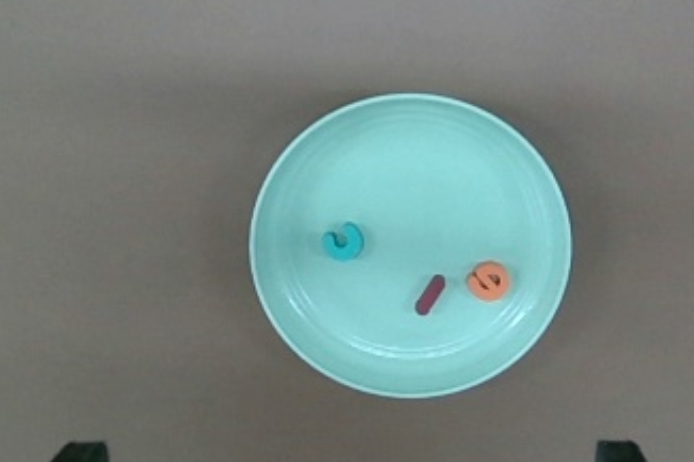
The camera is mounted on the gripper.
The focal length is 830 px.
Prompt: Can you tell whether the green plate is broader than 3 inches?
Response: yes

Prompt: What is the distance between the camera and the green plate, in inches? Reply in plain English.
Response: It's about 20.6 inches away.

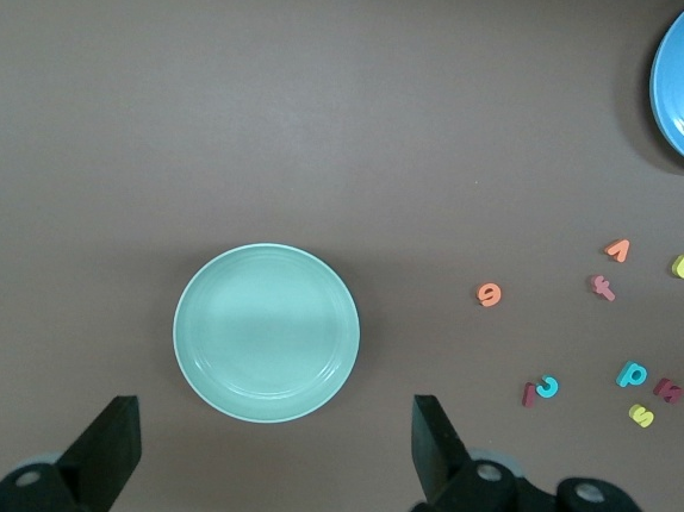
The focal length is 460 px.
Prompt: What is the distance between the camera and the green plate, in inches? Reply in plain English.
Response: It's about 20.3 inches away.

